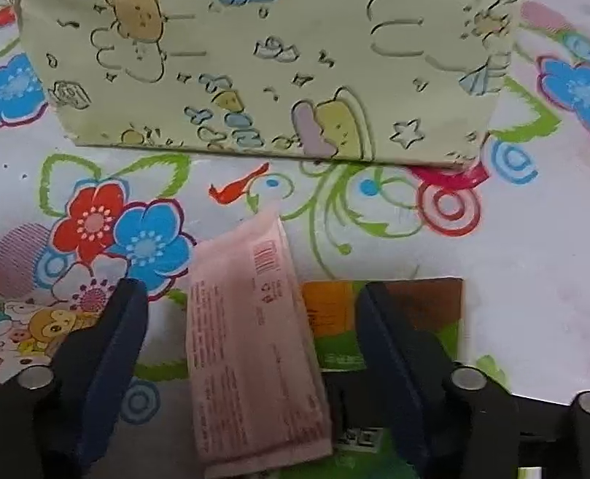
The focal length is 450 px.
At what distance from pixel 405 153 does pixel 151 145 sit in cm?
11.7

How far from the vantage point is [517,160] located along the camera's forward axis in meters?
0.203

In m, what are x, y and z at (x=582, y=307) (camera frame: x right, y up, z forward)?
(0.120, -0.032, 0.159)

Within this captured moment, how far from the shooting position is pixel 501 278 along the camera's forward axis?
6.64 inches

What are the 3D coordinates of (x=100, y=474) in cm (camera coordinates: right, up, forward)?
(-6.2, -8.2, 12.7)

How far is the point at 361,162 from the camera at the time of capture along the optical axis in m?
0.203

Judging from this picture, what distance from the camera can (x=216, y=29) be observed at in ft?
0.462

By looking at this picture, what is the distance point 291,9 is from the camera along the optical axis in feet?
0.438

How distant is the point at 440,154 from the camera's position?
18.5 centimetres

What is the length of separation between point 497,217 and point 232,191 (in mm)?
118

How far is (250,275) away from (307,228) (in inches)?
1.81

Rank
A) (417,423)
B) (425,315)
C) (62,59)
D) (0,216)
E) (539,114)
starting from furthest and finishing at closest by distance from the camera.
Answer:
(539,114) > (0,216) > (62,59) > (425,315) > (417,423)

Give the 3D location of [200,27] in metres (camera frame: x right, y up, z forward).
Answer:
(-0.032, 0.073, 0.140)

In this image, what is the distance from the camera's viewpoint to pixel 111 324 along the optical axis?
0.321 ft

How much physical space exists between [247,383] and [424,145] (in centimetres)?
12.0

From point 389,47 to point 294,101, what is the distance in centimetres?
4.4

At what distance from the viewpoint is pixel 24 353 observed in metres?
0.114

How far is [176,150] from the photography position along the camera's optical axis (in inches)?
8.13

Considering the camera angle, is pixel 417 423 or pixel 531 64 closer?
pixel 417 423

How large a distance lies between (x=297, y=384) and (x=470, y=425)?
55mm

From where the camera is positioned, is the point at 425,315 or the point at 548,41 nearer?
the point at 425,315

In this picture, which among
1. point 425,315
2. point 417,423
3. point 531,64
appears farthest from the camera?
point 531,64
